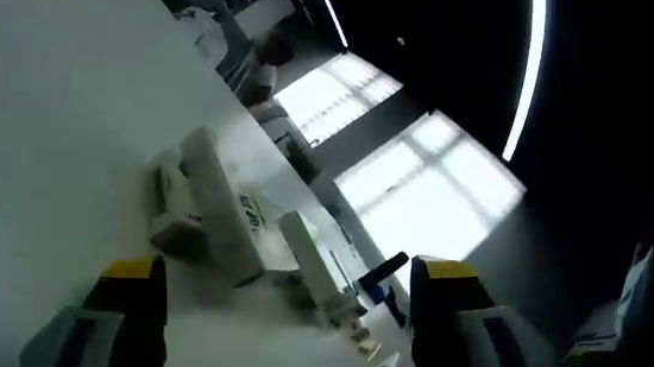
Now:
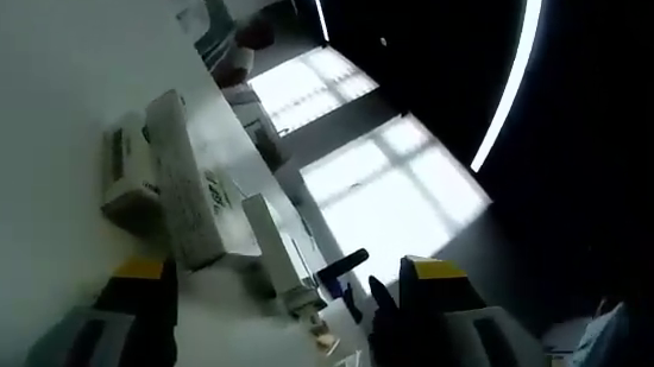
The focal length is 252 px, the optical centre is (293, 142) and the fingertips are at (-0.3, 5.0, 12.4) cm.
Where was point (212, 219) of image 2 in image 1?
[250, 240]
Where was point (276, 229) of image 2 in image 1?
[313, 243]
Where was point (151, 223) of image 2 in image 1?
[197, 250]
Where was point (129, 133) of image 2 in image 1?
[167, 171]
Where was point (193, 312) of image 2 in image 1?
[235, 325]
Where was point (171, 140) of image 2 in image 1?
[207, 174]
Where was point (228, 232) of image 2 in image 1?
[266, 250]
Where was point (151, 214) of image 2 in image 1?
[196, 242]
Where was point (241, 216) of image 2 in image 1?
[278, 234]
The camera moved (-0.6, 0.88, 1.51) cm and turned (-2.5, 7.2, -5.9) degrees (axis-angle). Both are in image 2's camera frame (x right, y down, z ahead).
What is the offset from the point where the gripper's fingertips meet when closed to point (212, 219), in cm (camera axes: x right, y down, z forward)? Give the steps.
In image 1: (250, 240)
Lens distortion: small
Without the rotation = (250, 240) rotated by (2.5, -7.2, 5.9) degrees = (208, 224)
Disparity in y = 224 - 219 = 5 px, too small to triangulate
Depth ~ 12.3 cm
Right of the camera ~ -4.3 cm
Down from the camera ~ 4.0 cm
Offset = (right, down, depth) - fingertips = (-4.3, 4.0, 12.3) - (-0.3, 5.0, 12.4) = (-4.0, -1.0, -0.1) cm
If I closed now, would that point be between the fingertips? maybe
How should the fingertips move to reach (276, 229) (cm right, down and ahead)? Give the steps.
In image 1: (313, 243)
Lens distortion: small
Without the rotation = (313, 243) rotated by (2.5, -7.2, 5.9) degrees = (272, 230)
Disparity in x = 272 - 276 = -4 px, too small to triangulate
Depth ~ 26.9 cm
Right of the camera ~ -1.9 cm
Down from the camera ~ 9.7 cm
Offset = (right, down, depth) - fingertips = (-1.9, 9.7, 26.9) - (-0.3, 5.0, 12.4) = (-1.6, 4.7, 14.5) cm
If I closed now, would that point be between the fingertips? no
